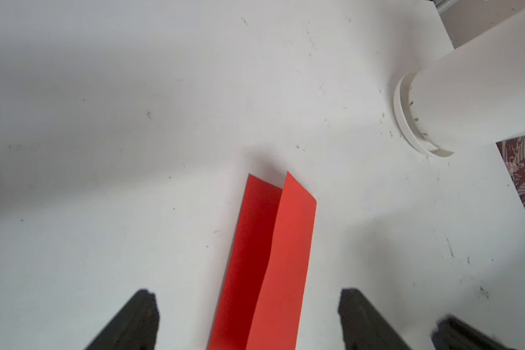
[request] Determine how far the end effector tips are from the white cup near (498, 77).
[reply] 0.318 m
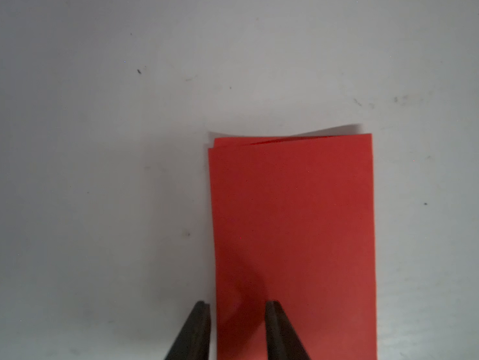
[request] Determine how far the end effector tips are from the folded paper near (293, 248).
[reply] 0.034 m
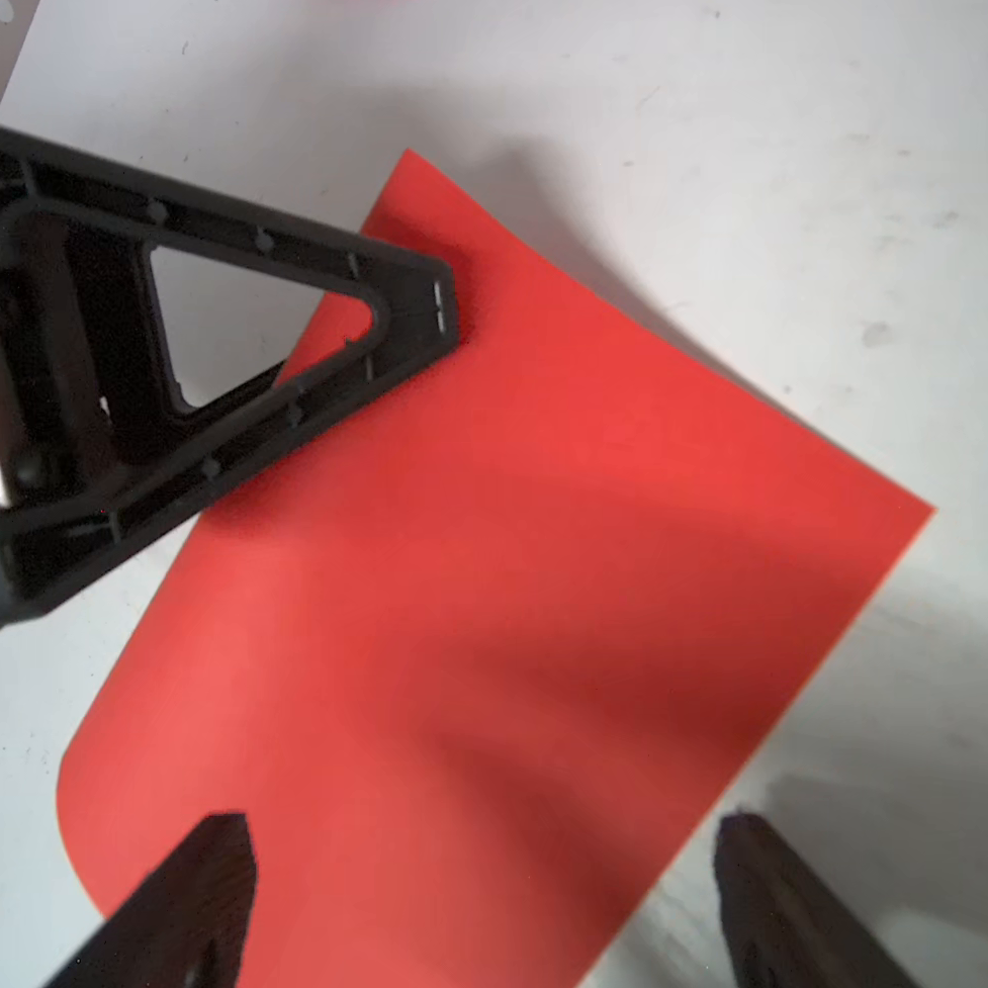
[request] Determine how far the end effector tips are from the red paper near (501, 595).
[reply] 0.042 m
